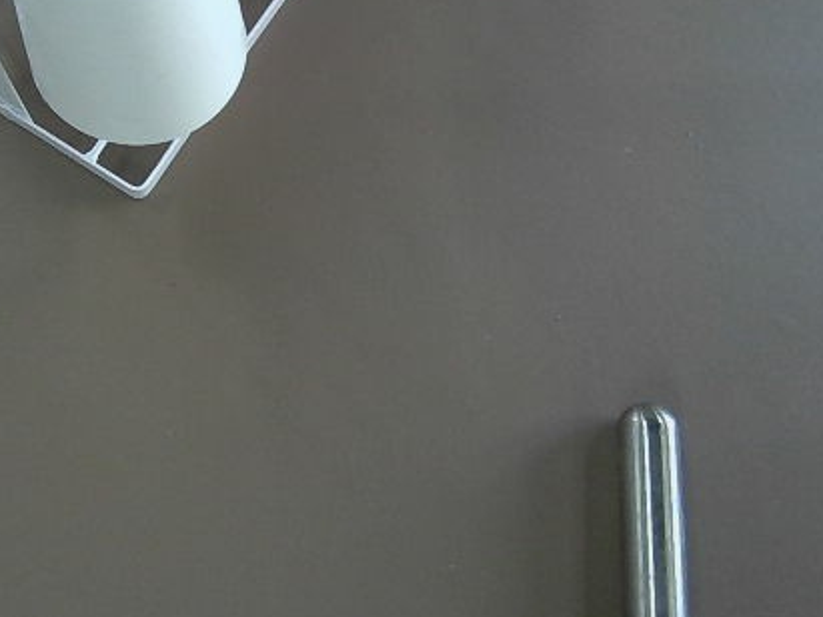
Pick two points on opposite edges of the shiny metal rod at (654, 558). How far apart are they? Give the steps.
Actual size ≈ 2.2 cm
Edge pixels: (627, 559), (683, 557)
Size in pixels = √((683 - 627)² + (559 - 557)²) = 56 px
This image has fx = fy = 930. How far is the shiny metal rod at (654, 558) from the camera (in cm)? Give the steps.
Distance from the camera = focal length · actual size / size in pixels = 930 · 2.2 / 56 = 36.5 cm
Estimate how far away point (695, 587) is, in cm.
38.7
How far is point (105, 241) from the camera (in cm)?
39.3
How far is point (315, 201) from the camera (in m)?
0.406
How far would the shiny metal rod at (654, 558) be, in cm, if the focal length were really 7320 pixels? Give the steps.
Distance from the camera = focal length · actual size / size in pixels = 7320 · 2.2 / 56 = 287.6 cm
